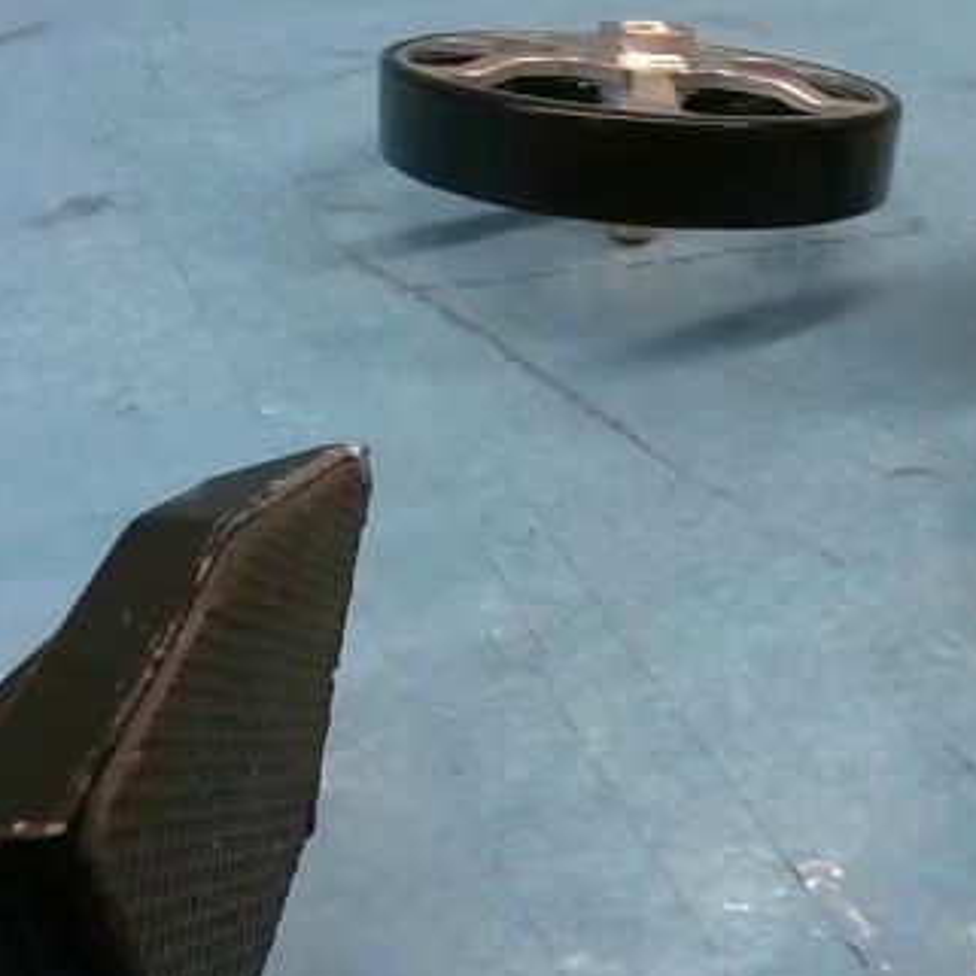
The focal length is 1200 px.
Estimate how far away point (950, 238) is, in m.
0.227
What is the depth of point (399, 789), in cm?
12.7
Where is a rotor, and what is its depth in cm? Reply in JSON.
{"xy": [640, 129], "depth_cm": 16.7}
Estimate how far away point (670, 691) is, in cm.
14.0
